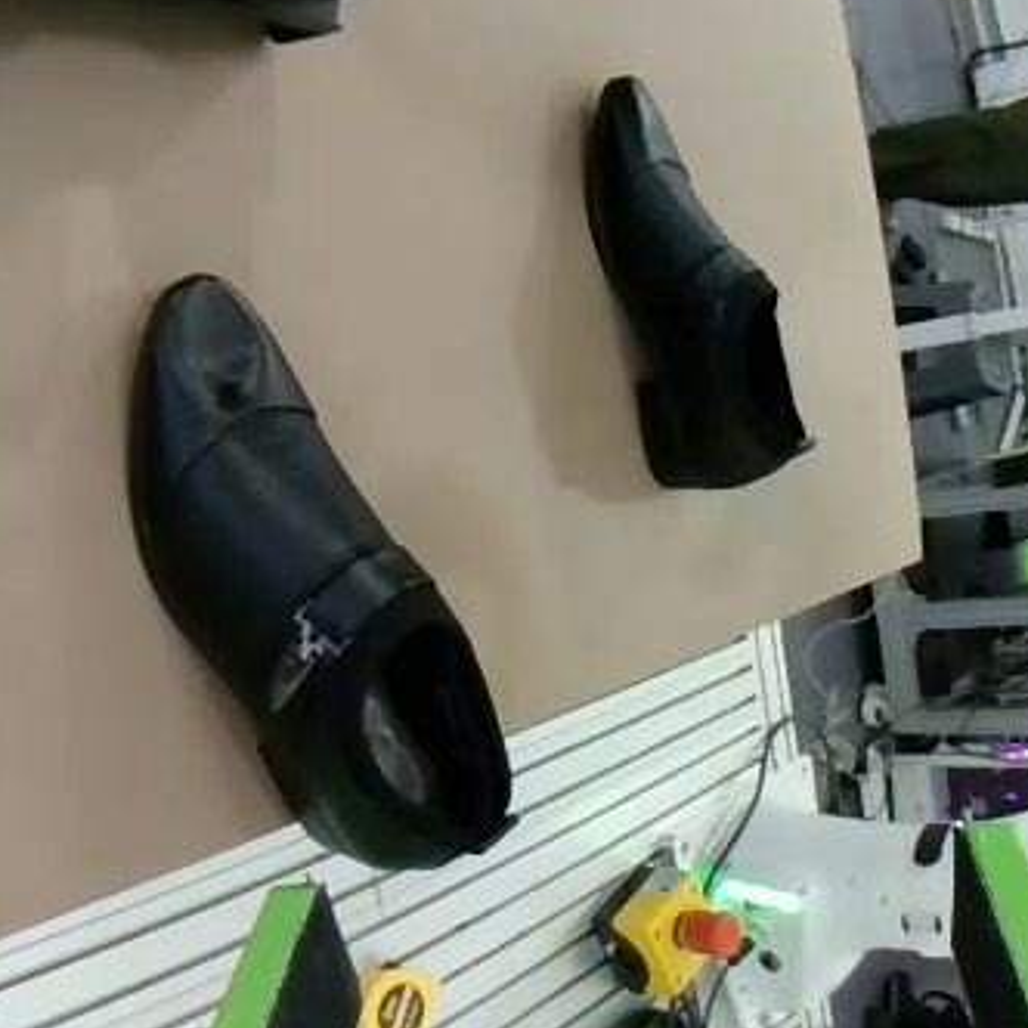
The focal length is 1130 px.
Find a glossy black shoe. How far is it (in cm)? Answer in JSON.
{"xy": [323, 623], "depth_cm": 42.9}
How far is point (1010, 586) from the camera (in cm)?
273.7
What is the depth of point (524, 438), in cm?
63.8
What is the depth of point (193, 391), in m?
0.429
